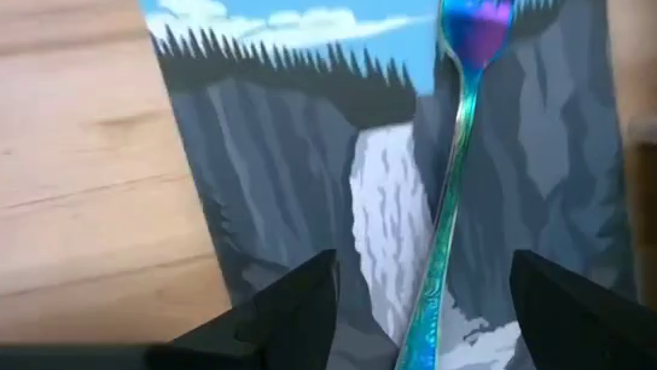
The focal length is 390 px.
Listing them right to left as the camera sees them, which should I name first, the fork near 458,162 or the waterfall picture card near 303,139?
The fork.
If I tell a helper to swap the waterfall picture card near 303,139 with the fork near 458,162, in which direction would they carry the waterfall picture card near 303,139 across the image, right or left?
Right.
